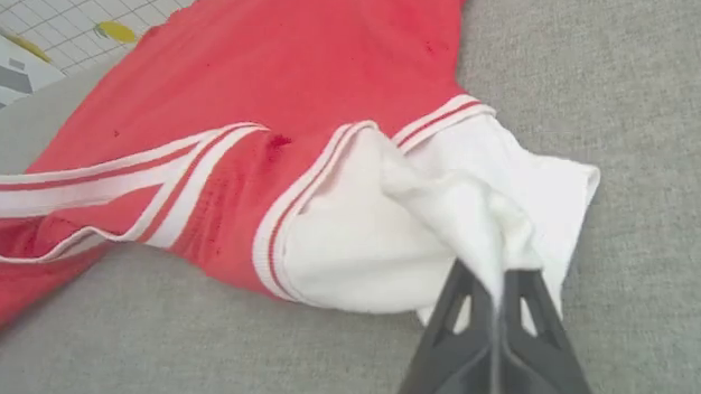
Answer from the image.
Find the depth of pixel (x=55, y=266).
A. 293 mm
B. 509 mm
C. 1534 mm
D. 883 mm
A
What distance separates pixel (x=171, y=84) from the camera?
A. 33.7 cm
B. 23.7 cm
A
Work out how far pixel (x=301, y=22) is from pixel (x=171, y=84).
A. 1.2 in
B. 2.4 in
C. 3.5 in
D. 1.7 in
C
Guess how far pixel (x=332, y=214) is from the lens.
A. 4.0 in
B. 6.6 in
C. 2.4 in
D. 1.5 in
B
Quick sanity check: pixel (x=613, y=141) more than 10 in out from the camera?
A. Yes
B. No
B
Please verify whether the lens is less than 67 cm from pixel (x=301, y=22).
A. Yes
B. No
A
